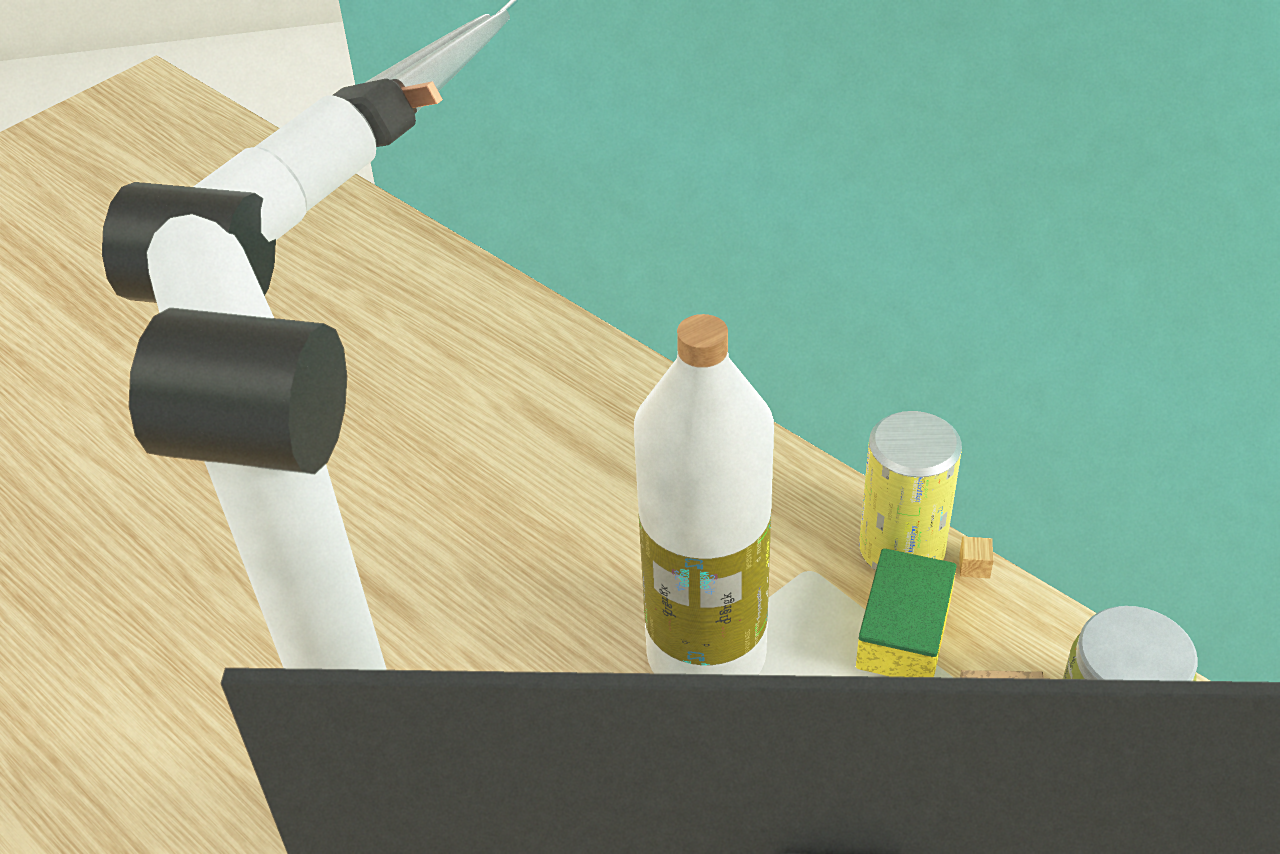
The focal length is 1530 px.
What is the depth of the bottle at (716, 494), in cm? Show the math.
Physical size ≈ 8.5 cm
Edges: (638, 494), (771, 494)
Size in pixels = 771 − 638 = 133 px
Depth = focal length × physical size / size in pixels = 1530 × 8.5 / 133 = 97.8 cm
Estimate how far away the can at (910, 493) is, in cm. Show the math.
Physical size ≈ 10.4 cm
Edges: (905, 551), (918, 411)
Size in pixels = √((918 − 905)² + (551 − 411)²) = 141 px
Depth = focal length × physical size / size in pixels = 1530 × 10.4 / 141 = 112.9 cm
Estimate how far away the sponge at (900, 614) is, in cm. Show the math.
Physical size ≈ 5.5 cm
Edges: (866, 607), (944, 624)
Size in pixels = √((944 − 866)² + (624 − 607)²) = 80 px
Depth = focal length × physical size / size in pixels = 1530 × 5.5 / 80 = 105.2 cm
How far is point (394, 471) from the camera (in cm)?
126.4
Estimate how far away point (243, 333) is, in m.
0.699
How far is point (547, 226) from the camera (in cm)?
187.0
